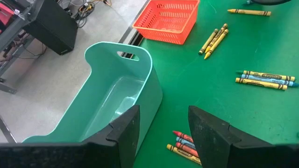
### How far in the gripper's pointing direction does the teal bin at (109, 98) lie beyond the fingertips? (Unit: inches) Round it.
10 in forward.

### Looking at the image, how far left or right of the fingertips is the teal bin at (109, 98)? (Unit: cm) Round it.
12 cm to the left, roughly.

